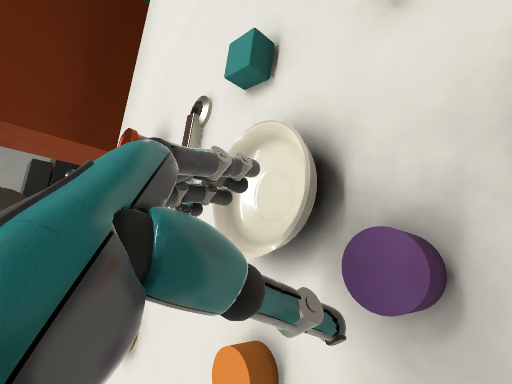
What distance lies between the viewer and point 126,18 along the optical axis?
3.312 feet

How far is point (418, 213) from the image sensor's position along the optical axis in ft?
0.477

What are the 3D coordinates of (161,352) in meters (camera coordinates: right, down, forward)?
(-0.102, 0.173, 0.299)

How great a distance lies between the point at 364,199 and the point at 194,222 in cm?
13.3

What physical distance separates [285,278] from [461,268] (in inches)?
4.18

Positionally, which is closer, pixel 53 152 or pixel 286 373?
pixel 286 373

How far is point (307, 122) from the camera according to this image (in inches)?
8.48

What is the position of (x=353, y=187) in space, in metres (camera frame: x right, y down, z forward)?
(0.062, -0.003, 0.176)

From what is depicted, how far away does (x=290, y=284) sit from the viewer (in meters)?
0.195

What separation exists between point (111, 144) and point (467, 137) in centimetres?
103.8

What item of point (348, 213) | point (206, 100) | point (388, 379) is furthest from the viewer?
point (206, 100)

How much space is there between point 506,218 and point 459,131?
4.7 cm

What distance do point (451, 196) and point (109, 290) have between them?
0.496ft

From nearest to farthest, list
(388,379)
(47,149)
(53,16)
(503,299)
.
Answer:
(503,299) < (388,379) < (53,16) < (47,149)

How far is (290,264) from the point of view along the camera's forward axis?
0.652 feet

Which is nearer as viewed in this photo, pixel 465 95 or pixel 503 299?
pixel 503 299

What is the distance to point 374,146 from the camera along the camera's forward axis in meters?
0.171

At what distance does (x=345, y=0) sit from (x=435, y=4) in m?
0.073

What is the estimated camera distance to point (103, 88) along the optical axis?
95.3 cm

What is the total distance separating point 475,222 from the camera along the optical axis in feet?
0.418

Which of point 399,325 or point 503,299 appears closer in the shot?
point 503,299

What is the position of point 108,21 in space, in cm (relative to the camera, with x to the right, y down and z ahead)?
(-51.5, -59.5, 96.8)

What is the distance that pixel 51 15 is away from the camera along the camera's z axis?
85.8cm
